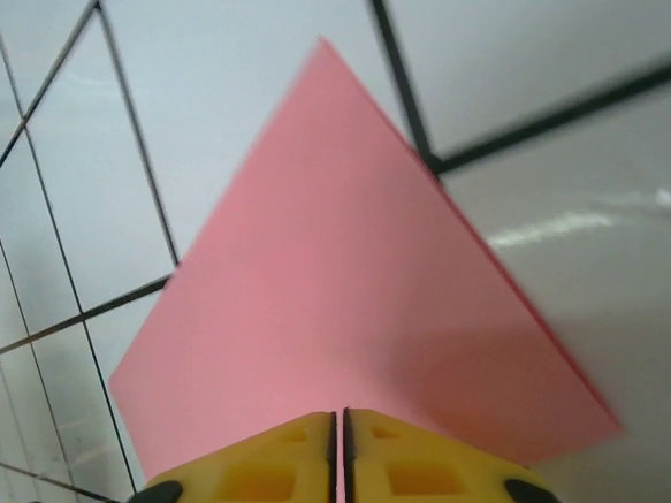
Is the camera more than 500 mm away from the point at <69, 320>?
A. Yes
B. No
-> B.
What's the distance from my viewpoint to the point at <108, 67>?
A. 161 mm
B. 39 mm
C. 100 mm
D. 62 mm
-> A.
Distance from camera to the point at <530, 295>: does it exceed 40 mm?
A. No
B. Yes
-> B.
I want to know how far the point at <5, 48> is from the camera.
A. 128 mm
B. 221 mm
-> B.
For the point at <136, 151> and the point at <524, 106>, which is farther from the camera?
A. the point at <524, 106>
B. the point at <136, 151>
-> B.
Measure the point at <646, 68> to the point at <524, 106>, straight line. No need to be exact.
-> 17 mm
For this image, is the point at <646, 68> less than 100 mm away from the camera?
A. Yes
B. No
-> A.
